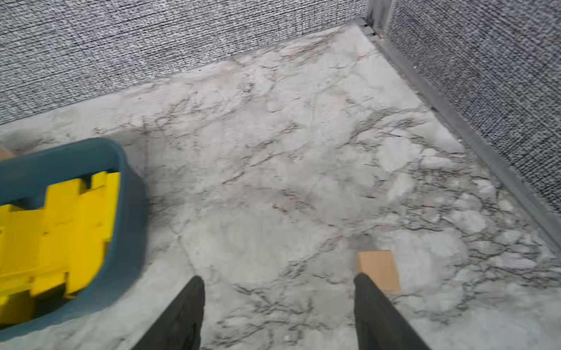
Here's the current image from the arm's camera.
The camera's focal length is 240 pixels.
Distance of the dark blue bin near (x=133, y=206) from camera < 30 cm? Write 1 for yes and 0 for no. 1
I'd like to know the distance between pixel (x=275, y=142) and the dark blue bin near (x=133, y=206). roughly 17.5 cm
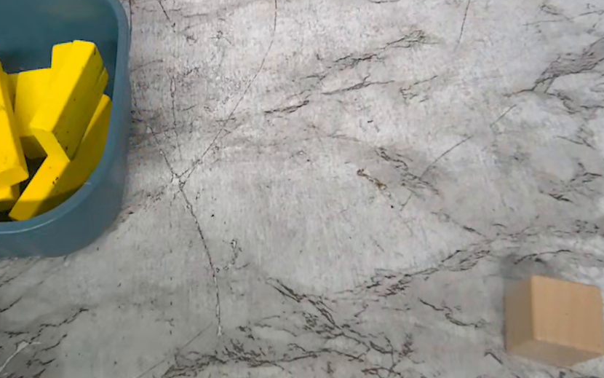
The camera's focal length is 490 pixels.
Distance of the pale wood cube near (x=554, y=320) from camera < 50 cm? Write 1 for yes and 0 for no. 1
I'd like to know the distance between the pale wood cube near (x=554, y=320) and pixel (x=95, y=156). roughly 25.3 cm
